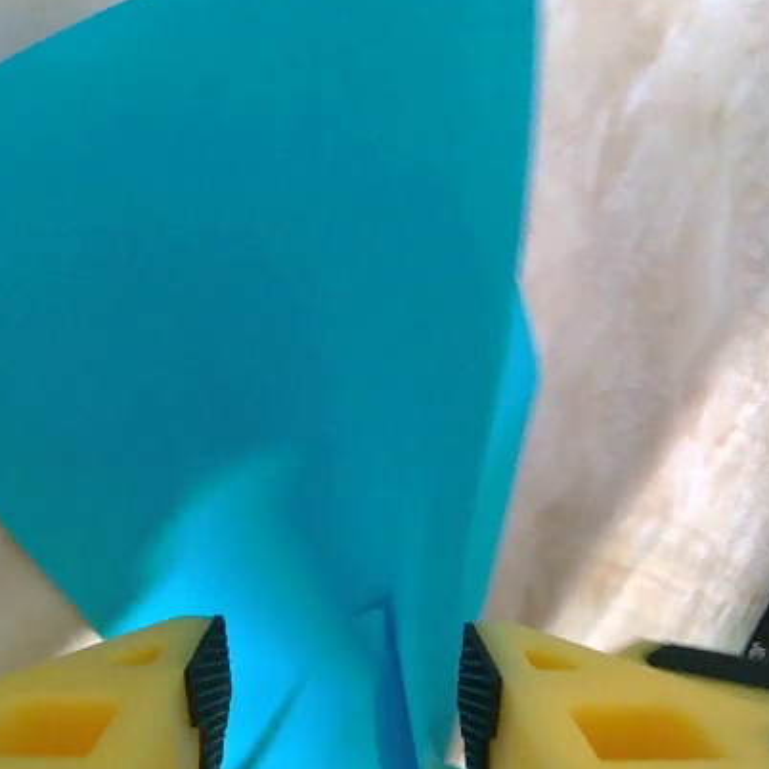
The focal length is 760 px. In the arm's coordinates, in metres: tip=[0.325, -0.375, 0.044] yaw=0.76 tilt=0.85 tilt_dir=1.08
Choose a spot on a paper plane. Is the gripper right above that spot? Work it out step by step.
Paper plane: pixel (238, 299)
Where the gripper would land: (213, 585)
Error right in the picture ≈ 0.005 m
Error up in the picture ≈ 0.043 m
Picture right, in the arm's axes = (cos(yaw), sin(yaw)) = (cos(0.76), sin(0.76)) = (0.725, 0.689)
Picture up, in the arm's axes = (-sin(yaw), cos(yaw)) = (-0.689, 0.725)
Move = error right × picture right + error up × picture up = 0.005 × (0.725, 0.689) + 0.043 × (-0.689, 0.725) = (-0.026, 0.035) m
New position = tip + move = (0.325, -0.375) + (-0.026, 0.035) = (0.299, -0.340) m
Length of the move = √((-0.026)² + 0.035²) = 0.044 m
Lined up (within 0.02 m)? 0.044 ≥ 0.02, so no
